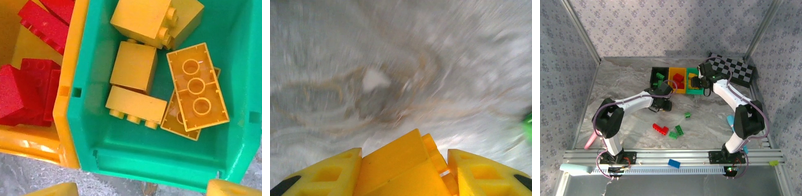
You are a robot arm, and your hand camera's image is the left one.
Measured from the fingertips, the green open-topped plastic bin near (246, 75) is 10.2 centimetres away.
